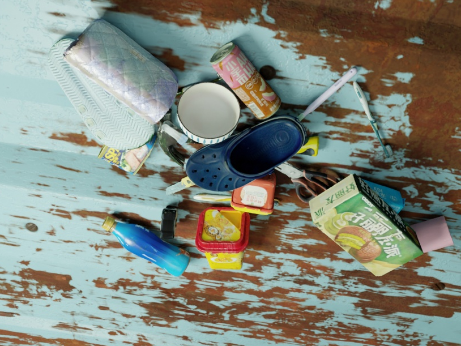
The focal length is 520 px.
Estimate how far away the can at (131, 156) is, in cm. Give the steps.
Edges: (98, 156), (154, 144)
True span ~ 11.8 cm
Span in pixels = sqrt((154 - 98)**2 + (156 - 144)**2) = 57 px
Depth = focal length * true span / span in pixels = 520 * 11.8 / 57 = 107.6 cm
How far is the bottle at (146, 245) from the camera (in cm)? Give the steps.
Edges: (104, 221), (186, 266)
True span ~ 22.0 cm
Span in pixels = sqrt((186 - 104)**2 + (266 - 221)**2) = 94 px
Depth = focal length * true span / span in pixels = 520 * 22.0 / 94 = 121.7 cm
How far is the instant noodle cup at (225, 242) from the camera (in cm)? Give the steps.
Edges: (222, 207), (222, 269)
True span ~ 14.0 cm
Span in pixels = 269 - 207 = 62 px
Depth = focal length * true span / span in pixels = 520 * 14.0 / 62 = 117.4 cm
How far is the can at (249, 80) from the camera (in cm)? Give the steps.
Edges: (218, 49), (273, 114)
True span ~ 15.6 cm
Span in pixels = sqrt((273 - 218)**2 + (114 - 49)**2) = 85 px
Depth = focal length * true span / span in pixels = 520 * 15.6 / 85 = 95.4 cm
